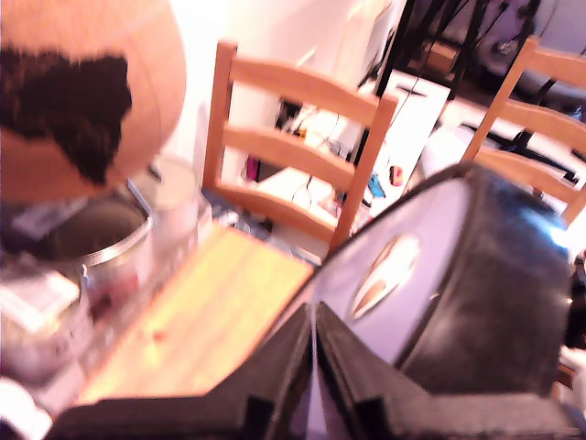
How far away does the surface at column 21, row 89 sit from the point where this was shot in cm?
approximately 25.8 cm
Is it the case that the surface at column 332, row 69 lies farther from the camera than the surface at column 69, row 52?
yes
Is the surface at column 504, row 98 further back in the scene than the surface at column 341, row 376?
yes
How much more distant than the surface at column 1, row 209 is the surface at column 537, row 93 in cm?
approximately 121.8 cm
